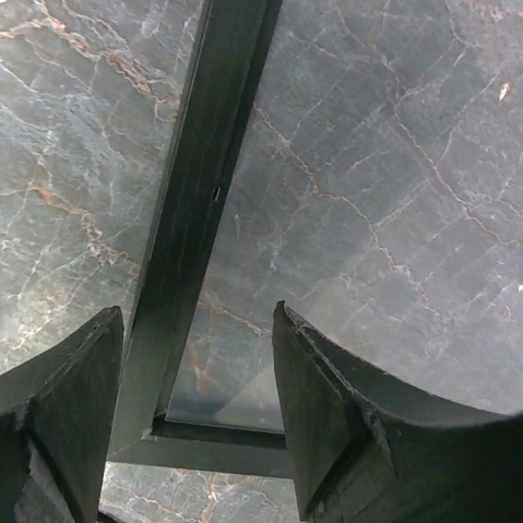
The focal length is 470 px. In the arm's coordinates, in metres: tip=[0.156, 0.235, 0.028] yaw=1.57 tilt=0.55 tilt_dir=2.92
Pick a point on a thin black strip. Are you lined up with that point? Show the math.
Thin black strip: at (176, 221)
Spot straight below the gripper: (189, 293)
Offset right in the image ~ -0.004 m
Offset up in the image ~ 0.026 m
Image right, in the arm's axes = (cos(yaw), sin(yaw)) = (cos(1.57), sin(1.57)) = (0.001, 1.000)
Image up, in the arm's axes = (-sin(yaw), cos(yaw)) = (-1.000, 0.001)
Move = offset right * image right + offset up * image up = -0.004 * (0.001, 1.000) + 0.026 * (-1.000, 0.001) = (-0.026, -0.004) m
New position = tip + move = (0.156, 0.235) + (-0.026, -0.004) = (0.130, 0.231) m
Length of the move = sqrt((-0.026)**2 + (-0.004)**2) = 0.026 m
Lined up (within 0.02 m)? 0.026 >= 0.02, so no
